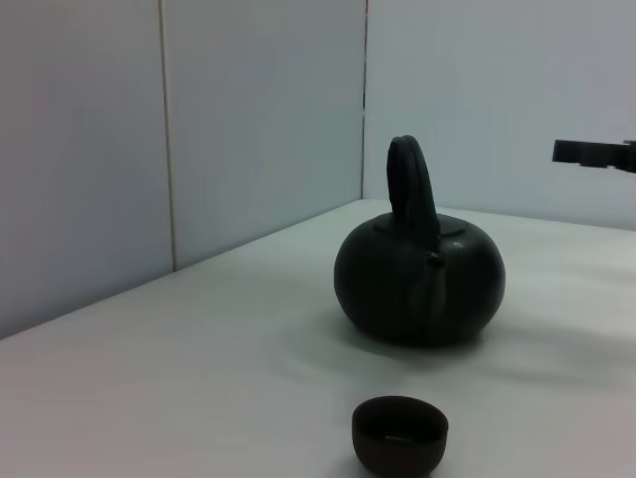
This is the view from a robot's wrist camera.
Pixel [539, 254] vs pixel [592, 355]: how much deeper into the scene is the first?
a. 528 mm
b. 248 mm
b
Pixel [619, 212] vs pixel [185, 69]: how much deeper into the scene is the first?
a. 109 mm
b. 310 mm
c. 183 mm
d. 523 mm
c
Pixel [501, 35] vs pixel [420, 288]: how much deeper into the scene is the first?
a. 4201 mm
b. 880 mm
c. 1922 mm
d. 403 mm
d
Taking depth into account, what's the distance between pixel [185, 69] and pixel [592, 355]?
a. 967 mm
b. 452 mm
b
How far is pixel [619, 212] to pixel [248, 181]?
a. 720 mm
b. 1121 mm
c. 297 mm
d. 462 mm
d
